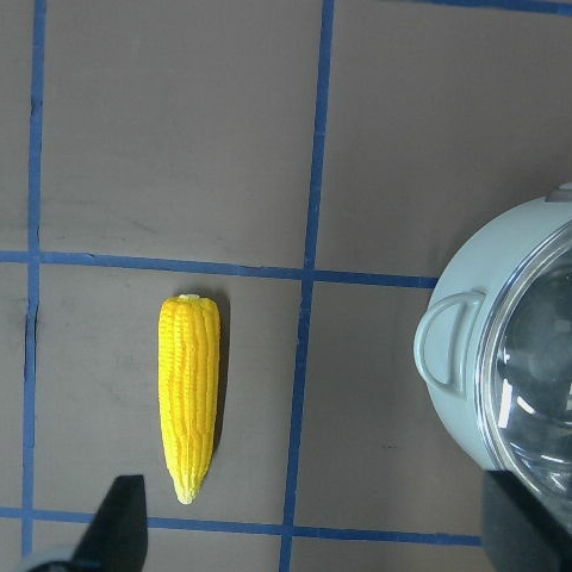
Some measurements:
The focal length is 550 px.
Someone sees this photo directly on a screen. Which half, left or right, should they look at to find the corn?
left

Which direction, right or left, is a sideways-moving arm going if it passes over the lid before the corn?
left

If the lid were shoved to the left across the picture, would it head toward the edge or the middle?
the middle

